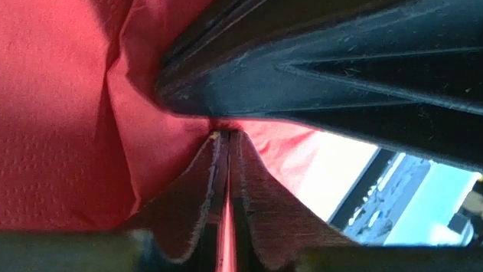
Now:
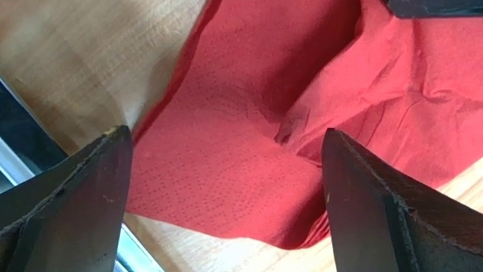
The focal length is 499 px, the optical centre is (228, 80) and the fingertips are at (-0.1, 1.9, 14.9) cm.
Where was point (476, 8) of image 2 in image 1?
[274, 110]
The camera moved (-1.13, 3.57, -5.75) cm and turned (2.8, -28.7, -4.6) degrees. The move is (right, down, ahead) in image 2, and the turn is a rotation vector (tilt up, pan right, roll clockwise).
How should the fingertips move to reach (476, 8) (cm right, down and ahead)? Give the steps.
In image 1: (274, 110)
Lens distortion: small
Corrected for the turn = (274, 110) rotated by (-2.8, 28.7, 4.6) degrees = (560, 160)
Shift in y = 160 − 8 = 152 px
Pixels from centre = 160 − 80 = 80 px
Depth = (focal length × move down − pixels from centre × move ahead) ÷ shift = (499 × 3.57 − 80 × (-5.75)) ÷ 152 = (1781.43 − (-460)) ÷ 152 = 2241.43 ÷ 152 = 14.7 cm
Right of the camera = (x − centre x) × depth ÷ focal length = (476 − 228) × 14.7 ÷ 499 = 7.3 cm
Down from the camera = (y − centre y) × depth ÷ focal length = (8 − 80) × 14.7 ÷ 499 = -2.1 cm
Offset = (right, down, depth) − fingertips = (7.3, -2.1, 14.7) − (-0.1, 1.9, 14.9) = (7.4, -4.0, -0.2) cm
Would the fingertips close on that exact spot? no
